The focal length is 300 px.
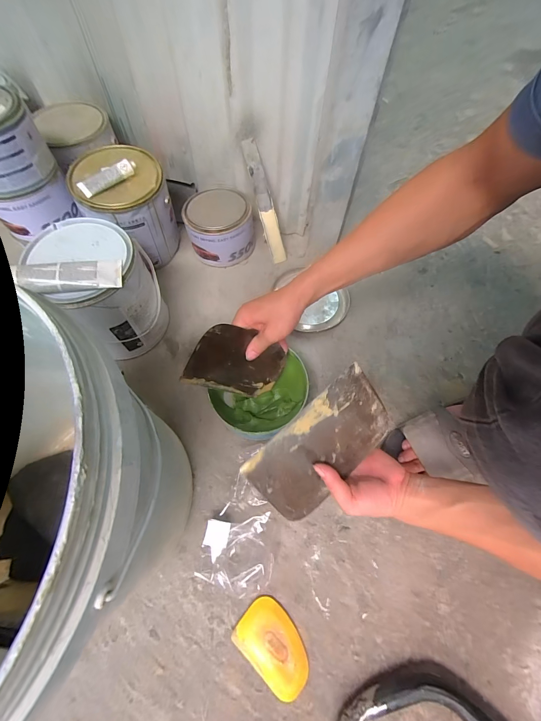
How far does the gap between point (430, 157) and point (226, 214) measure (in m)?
0.643

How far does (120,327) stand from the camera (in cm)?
47.1

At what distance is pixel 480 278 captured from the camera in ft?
2.092

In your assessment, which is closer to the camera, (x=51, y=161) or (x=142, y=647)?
(x=142, y=647)

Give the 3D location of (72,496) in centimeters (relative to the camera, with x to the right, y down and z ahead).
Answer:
(-9.2, 6.4, 14.1)

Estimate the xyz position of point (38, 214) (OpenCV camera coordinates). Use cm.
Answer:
(-39.0, -24.6, 50.8)

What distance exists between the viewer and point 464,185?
307 millimetres

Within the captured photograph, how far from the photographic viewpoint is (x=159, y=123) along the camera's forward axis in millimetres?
604

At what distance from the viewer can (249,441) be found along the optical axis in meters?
0.491

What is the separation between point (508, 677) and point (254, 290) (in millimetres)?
678

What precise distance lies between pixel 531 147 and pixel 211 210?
475mm

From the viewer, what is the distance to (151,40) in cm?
48.8

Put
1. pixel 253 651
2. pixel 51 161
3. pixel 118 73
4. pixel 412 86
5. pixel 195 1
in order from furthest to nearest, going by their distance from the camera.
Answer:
1. pixel 412 86
2. pixel 118 73
3. pixel 51 161
4. pixel 195 1
5. pixel 253 651

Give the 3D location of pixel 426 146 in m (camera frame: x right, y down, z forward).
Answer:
(0.433, -0.593, 0.837)

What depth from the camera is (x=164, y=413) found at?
0.512 m

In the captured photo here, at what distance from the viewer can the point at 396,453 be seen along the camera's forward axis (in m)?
0.467

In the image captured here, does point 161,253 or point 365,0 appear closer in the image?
point 365,0

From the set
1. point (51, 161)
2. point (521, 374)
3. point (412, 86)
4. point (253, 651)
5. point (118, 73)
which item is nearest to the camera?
point (521, 374)

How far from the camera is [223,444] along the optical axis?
0.492 m

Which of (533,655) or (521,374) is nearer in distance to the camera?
(521,374)

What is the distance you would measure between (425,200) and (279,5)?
1.086 ft

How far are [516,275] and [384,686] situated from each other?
0.746m

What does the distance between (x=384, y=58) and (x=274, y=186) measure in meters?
0.270
